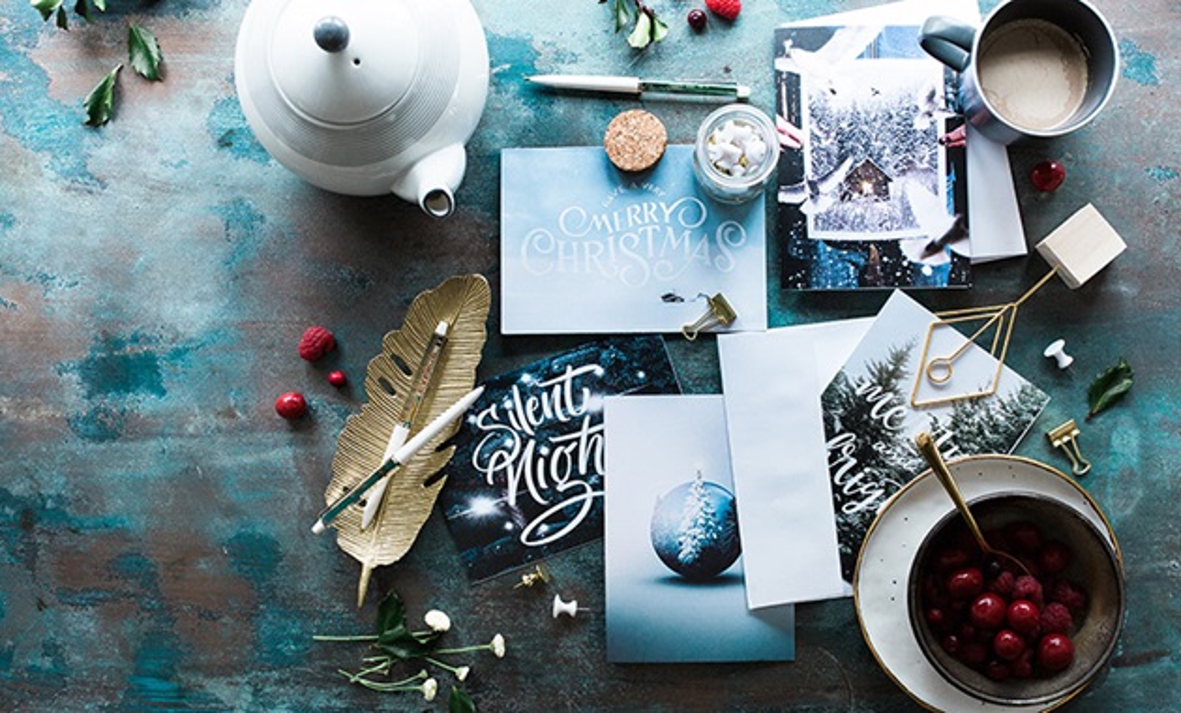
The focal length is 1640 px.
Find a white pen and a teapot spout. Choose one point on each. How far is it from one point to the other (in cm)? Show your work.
White pen: at (642, 85), depth ≈ 93.6 cm
Teapot spout: at (433, 181), depth ≈ 85.4 cm
Offset in the image plane ≈ 12.8 cm
Depth offset = 93.6 - 85.4 = 8.2 cm
Total distance = sqrt(offset in the image plane^2 + depth offset^2) = sqrt(12.8^2 + 8.2^2) = 15.2 cm
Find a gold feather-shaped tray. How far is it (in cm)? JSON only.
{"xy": [388, 411], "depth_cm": 94.2}
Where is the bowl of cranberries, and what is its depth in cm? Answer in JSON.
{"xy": [1016, 603], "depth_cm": 87.4}
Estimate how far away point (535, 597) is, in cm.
94.1
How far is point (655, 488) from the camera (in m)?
0.934
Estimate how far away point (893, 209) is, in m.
0.934
